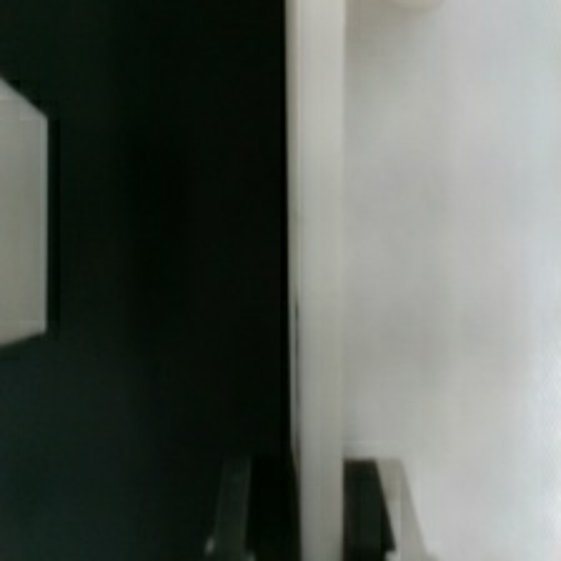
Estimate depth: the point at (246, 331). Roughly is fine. around 104 millimetres
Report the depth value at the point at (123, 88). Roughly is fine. around 100 millimetres
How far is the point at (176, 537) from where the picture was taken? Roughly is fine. around 101 millimetres
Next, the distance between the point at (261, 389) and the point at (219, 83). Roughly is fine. around 46 millimetres
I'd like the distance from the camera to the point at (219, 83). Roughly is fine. around 103 millimetres
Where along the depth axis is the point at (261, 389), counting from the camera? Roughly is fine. around 104 millimetres
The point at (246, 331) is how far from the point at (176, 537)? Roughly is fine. around 34 millimetres
